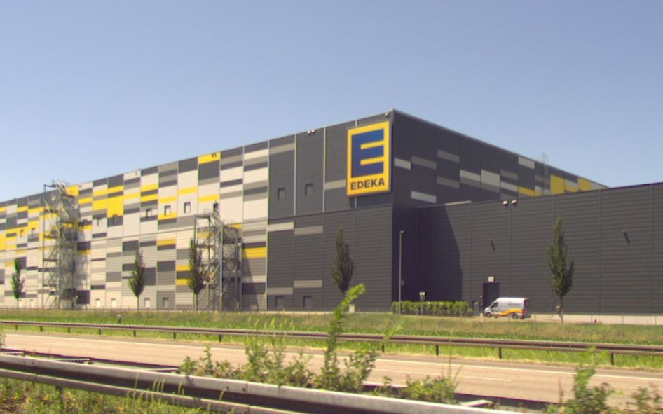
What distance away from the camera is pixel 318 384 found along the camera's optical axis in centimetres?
1375

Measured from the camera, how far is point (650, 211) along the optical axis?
79377 mm

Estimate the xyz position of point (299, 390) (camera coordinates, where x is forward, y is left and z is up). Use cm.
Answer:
(1257, 57, -327)

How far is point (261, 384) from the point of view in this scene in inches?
532

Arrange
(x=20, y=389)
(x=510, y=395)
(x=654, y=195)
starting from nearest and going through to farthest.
(x=20, y=389) → (x=510, y=395) → (x=654, y=195)

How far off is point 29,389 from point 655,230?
79014 mm

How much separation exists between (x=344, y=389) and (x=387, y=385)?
1219 mm

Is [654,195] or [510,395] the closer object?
[510,395]

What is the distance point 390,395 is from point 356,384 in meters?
2.14

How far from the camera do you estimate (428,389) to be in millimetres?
13403

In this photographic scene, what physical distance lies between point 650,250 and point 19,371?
8083cm

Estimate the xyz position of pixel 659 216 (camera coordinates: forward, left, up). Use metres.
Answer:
(78.44, -37.21, -1.07)

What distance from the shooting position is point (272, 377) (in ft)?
50.6

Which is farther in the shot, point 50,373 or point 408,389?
point 408,389

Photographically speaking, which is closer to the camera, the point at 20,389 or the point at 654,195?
the point at 20,389

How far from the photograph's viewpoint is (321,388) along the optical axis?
13.0 meters

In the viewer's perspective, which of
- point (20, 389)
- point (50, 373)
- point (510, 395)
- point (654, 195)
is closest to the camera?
point (50, 373)

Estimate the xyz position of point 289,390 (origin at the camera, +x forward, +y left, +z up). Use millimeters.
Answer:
(12629, 774, -3279)

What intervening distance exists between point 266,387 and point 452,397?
3523 mm

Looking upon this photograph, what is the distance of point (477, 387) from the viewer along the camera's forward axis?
1419cm

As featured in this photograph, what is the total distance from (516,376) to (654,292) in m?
68.1

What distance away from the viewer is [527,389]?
1370cm

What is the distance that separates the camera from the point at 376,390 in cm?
1262
